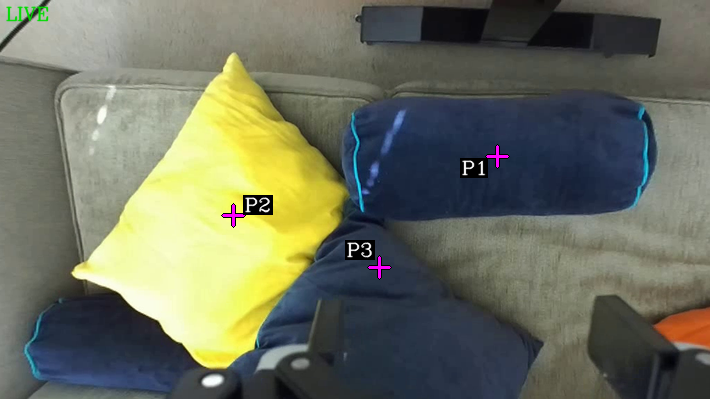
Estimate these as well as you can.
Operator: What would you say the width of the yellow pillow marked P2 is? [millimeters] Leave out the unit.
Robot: 289
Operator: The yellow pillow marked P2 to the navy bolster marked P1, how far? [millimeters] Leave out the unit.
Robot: 376
